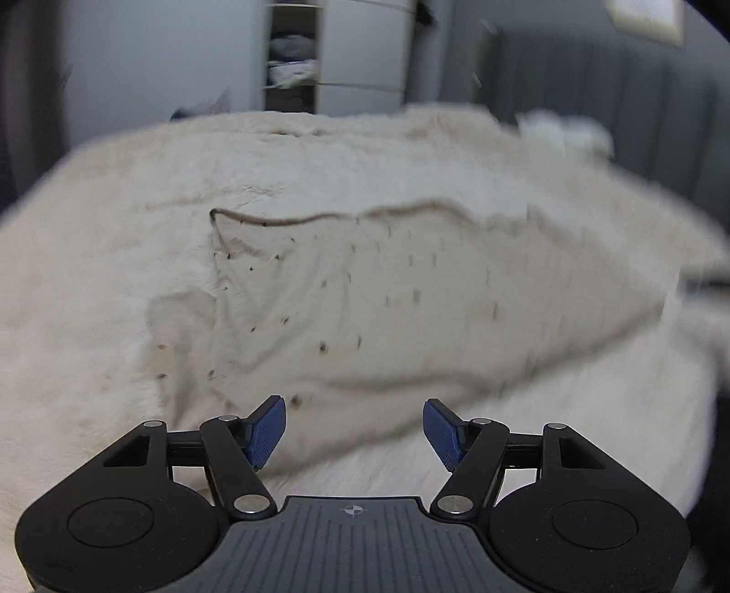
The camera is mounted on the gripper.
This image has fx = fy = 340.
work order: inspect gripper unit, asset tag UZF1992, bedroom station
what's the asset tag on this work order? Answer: the asset tag is UZF1992.
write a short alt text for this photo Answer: a two-fingered gripper faces a spotted beige cloth lying on a bed.
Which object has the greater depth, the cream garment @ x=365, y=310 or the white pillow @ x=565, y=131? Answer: white pillow
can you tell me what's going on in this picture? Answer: a black gripper with blue fingertips is in front of a bed with a fluffy cream cover, and a beige spotted piece of fabric is spread out on it.
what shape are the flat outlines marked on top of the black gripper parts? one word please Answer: round
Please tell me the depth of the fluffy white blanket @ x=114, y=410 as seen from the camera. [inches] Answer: 7.9
